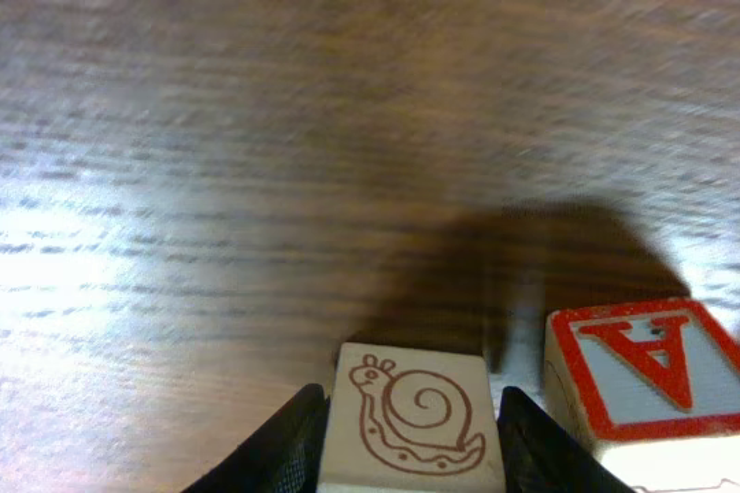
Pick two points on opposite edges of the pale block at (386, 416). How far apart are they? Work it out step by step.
Physical size ≈ 3.0 cm
Edge pixels: (328, 417), (493, 416)
Apparent size = √((493 - 328)² + (417 - 416)²) = 165 px
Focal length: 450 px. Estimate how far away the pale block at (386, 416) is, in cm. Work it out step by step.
Depth = focal length × physical size / apparent size = 450 × 3.0 / 165 = 8.2 cm
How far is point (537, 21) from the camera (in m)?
0.061
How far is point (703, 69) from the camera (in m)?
0.064
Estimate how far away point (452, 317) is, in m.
0.090
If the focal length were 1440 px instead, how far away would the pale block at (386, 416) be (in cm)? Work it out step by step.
Depth = focal length × physical size / apparent size = 1440 × 3.0 / 165 = 26.2 cm
